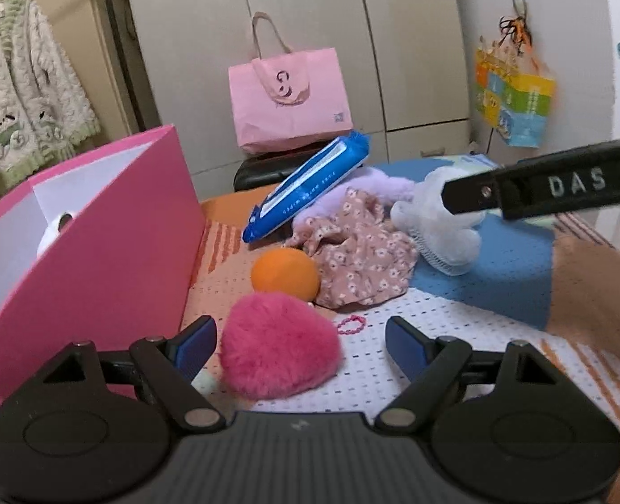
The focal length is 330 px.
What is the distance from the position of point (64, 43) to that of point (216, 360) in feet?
4.246

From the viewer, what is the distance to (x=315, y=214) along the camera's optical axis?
25.3 cm

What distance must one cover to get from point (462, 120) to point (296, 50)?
2.116ft

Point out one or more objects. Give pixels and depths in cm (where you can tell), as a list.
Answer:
- small pink bead bracelet [351, 325]
- orange ball [285, 276]: 19.5 cm
- open pink box [71, 258]: 10.9 cm
- fluffy pink heart [278, 347]: 14.9 cm
- floral cloth [357, 254]: 20.4 cm
- blue wipes pack [307, 186]: 26.1 cm

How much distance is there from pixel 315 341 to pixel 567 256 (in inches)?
8.13

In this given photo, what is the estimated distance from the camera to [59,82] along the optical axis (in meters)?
0.736

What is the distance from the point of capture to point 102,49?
83.0 centimetres

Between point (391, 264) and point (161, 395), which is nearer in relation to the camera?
point (161, 395)

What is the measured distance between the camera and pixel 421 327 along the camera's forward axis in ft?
0.602

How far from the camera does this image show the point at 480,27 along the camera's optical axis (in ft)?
2.607

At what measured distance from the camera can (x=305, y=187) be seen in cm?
26.1

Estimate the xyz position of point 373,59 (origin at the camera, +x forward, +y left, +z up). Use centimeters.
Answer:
(91.7, -20.5, 60.6)

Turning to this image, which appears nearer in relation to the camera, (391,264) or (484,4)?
(391,264)

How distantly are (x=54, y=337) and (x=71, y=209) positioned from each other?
295mm

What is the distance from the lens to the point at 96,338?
0.116 m

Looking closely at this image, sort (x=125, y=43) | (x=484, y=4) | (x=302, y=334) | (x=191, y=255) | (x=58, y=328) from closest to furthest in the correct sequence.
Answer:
1. (x=58, y=328)
2. (x=302, y=334)
3. (x=191, y=255)
4. (x=484, y=4)
5. (x=125, y=43)

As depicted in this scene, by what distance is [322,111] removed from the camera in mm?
848

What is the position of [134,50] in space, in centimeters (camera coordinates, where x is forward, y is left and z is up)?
(98.5, 67.5, 77.8)
